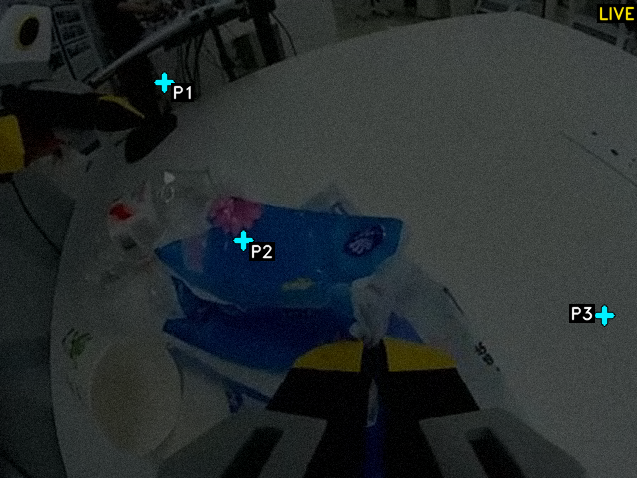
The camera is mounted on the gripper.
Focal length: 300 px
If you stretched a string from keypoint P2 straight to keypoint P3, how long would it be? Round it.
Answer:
Roughly 22 cm.
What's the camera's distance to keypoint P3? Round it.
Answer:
It's 11 cm away.
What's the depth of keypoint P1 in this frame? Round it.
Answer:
Close to 144 cm.
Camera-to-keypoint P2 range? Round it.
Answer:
It's 18 cm away.
